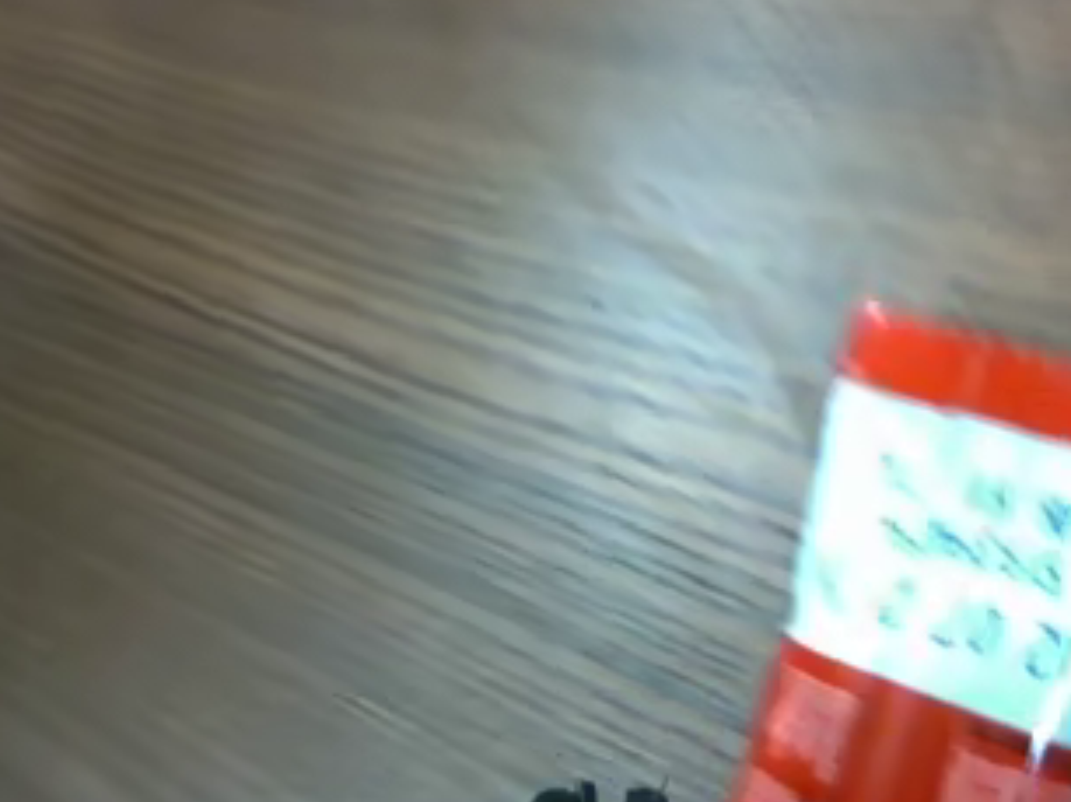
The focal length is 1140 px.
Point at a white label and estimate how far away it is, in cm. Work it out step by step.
Position in the image: (981, 677)
Edge pixels: (950, 701), (1024, 434)
Apparent size = √((1024 - 950)² + (701 - 434)²) = 277 px
Actual size ≈ 2.5 cm
Depth = focal length × actual size / apparent size = 1140 × 2.5 / 277 = 10.3 cm
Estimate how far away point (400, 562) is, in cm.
14.2
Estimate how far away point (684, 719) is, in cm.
12.0
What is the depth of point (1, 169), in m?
0.199
